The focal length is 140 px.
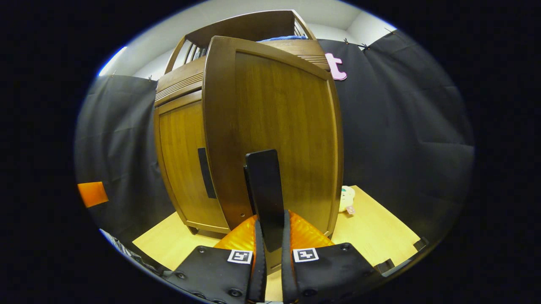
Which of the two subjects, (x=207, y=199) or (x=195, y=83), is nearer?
(x=195, y=83)

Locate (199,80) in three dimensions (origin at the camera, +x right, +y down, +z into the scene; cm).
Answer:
(-21.6, -25.7, 30.7)

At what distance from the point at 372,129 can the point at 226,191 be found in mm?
1145

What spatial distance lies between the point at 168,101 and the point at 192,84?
12.2 cm

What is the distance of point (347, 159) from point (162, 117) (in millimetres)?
1185

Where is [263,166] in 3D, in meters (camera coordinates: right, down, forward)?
(-0.008, 0.012, 0.122)

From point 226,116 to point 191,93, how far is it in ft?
1.017

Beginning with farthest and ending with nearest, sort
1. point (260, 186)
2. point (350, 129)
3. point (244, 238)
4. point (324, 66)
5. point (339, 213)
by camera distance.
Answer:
1. point (350, 129)
2. point (339, 213)
3. point (324, 66)
4. point (260, 186)
5. point (244, 238)

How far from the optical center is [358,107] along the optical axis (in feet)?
2.790

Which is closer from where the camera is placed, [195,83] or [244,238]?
[244,238]

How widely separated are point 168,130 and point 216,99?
1.212ft

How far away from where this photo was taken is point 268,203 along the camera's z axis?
12.5 centimetres

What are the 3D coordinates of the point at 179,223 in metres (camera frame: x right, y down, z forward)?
(-0.544, 0.460, 0.563)

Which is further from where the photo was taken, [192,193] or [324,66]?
[192,193]

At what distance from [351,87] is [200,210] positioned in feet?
4.330

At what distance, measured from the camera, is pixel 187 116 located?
34.3cm

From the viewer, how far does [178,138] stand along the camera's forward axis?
14.28 inches

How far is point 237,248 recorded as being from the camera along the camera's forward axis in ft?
0.251

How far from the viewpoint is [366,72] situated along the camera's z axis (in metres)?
0.744

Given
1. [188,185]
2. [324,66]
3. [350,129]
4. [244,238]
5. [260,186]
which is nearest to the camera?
[244,238]

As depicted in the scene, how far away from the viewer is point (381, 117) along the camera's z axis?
0.798 metres

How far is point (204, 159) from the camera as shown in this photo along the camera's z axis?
1.142 feet

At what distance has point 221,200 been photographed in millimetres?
147
